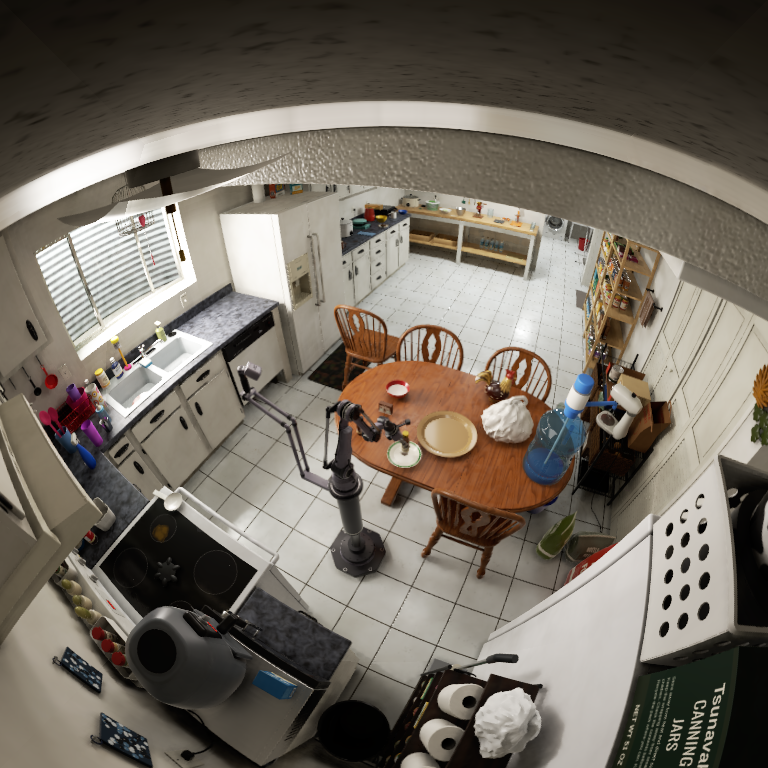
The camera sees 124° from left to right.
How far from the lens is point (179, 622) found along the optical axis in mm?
638

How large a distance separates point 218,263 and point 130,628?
297.3cm

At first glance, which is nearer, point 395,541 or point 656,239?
point 656,239

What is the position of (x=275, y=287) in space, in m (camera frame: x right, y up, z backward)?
(-0.958, 0.852, -2.950)

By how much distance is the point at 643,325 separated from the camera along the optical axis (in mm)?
2557

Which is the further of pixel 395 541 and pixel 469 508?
pixel 395 541

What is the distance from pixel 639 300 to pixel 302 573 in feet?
12.465

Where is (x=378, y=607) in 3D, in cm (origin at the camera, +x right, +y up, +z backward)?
(-3.5, -141.2, -193.2)

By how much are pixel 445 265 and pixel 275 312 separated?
3.704 m

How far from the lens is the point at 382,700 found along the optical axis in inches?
57.76

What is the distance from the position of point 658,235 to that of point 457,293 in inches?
169.57

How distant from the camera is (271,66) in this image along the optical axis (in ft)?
1.019

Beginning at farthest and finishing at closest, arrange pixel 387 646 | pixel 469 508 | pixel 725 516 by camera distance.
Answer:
pixel 387 646 > pixel 469 508 > pixel 725 516

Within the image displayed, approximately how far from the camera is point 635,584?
0.549 metres

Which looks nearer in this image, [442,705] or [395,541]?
[442,705]

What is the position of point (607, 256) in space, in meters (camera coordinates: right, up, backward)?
(2.789, 1.591, -3.614)

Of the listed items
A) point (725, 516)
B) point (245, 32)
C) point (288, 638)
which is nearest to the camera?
point (245, 32)

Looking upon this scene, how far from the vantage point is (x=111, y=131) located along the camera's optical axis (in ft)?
1.453

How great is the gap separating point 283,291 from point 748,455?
10.966 ft

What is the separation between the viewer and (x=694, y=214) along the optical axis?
0.677m

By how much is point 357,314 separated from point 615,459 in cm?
223.7

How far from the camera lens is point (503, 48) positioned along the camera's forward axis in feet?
0.754

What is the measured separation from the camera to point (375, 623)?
1850mm
